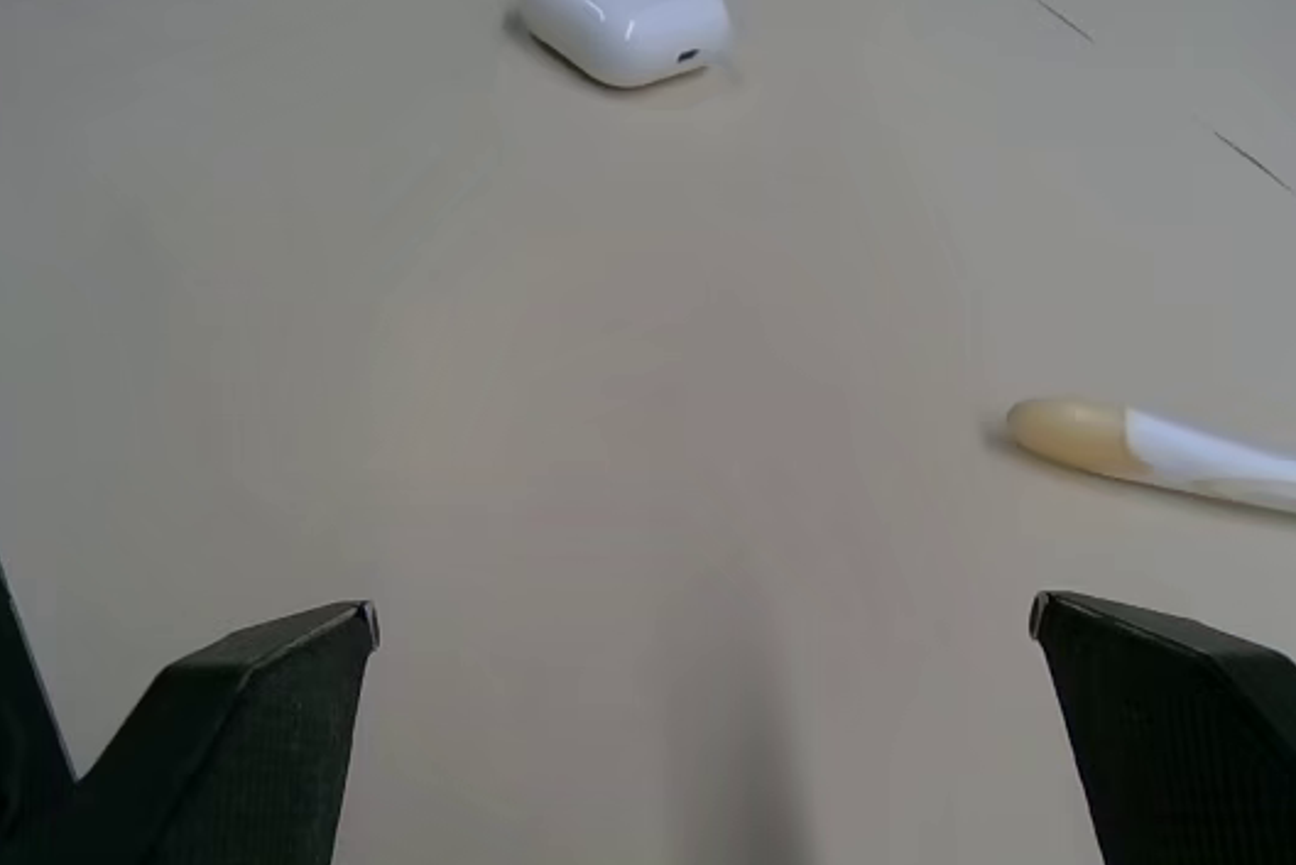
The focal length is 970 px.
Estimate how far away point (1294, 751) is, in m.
0.064
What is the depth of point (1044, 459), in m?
0.214
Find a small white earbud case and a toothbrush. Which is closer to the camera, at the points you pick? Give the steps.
Small white earbud case: at (625, 37), depth ≈ 25.2 cm
Toothbrush: at (1093, 437), depth ≈ 20.1 cm
Compare the depths: 20.1 < 25.2
Closer to the camera: toothbrush
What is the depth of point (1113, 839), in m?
0.085
